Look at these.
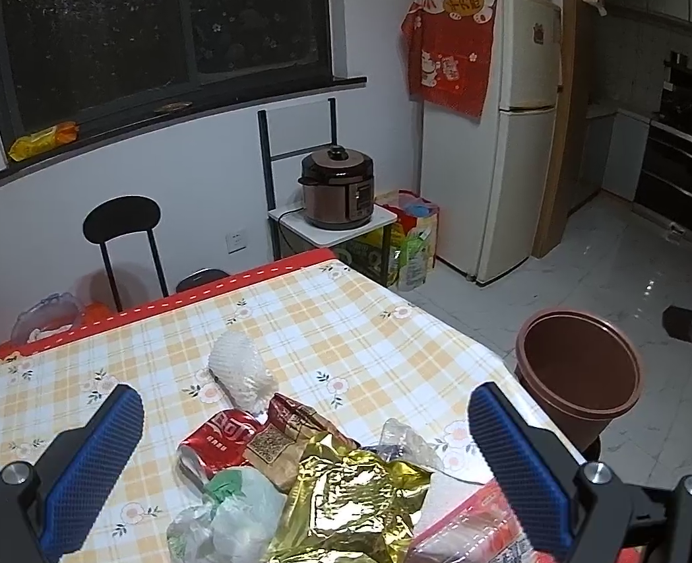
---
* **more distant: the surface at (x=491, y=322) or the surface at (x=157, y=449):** The surface at (x=491, y=322).
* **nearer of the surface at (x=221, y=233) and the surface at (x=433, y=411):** The surface at (x=433, y=411).
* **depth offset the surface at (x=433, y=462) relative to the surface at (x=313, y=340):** -23 cm.
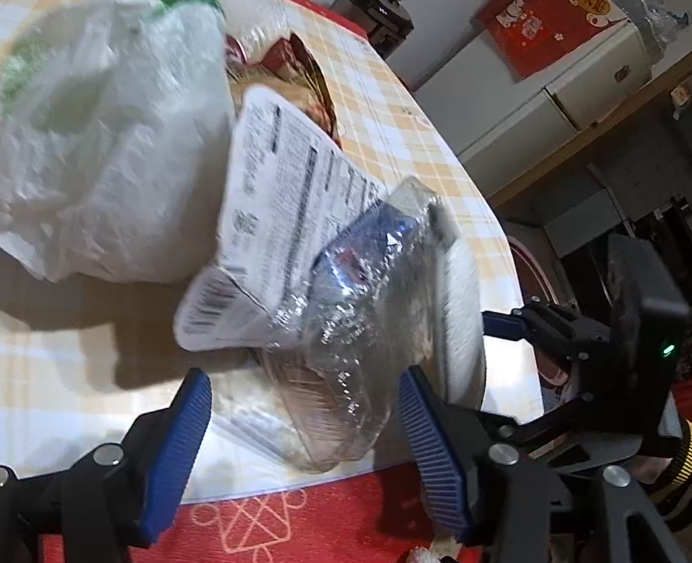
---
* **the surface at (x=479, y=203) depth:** 45 cm.
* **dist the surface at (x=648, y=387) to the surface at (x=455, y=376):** 11 cm.
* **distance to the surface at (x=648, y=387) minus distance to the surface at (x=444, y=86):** -156 cm.
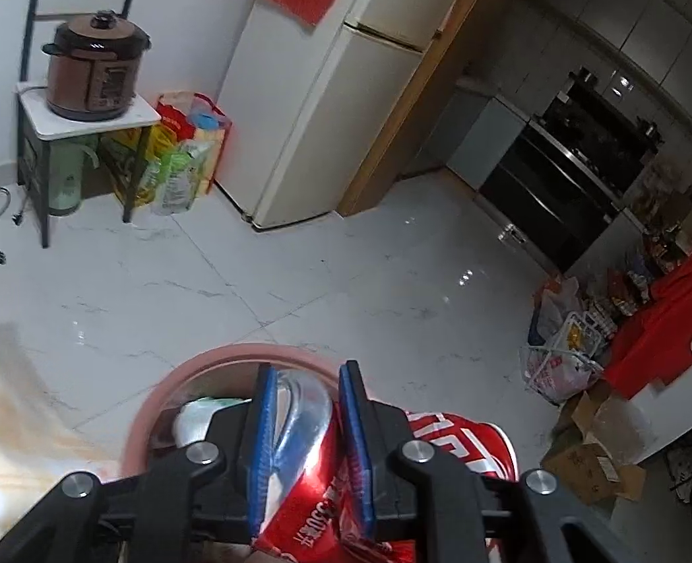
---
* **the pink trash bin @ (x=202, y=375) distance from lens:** 33 cm.
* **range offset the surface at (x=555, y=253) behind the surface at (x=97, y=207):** 148 cm.
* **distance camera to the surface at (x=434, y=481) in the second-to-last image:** 8 cm.
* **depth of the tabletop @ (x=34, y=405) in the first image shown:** 49 cm.
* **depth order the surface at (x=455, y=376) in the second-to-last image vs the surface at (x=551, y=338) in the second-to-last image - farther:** The surface at (x=551, y=338) in the second-to-last image.
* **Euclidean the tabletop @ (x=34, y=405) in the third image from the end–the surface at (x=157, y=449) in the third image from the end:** 25 cm.
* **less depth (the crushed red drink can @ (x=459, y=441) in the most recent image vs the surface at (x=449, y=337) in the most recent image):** The crushed red drink can @ (x=459, y=441) in the most recent image.
